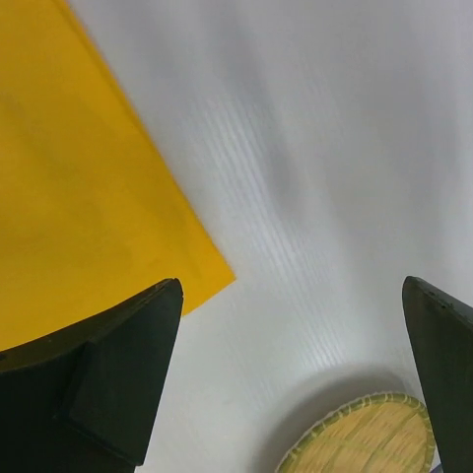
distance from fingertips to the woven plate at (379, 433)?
253 millimetres
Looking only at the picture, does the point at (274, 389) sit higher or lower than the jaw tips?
lower
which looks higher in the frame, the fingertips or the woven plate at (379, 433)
the fingertips
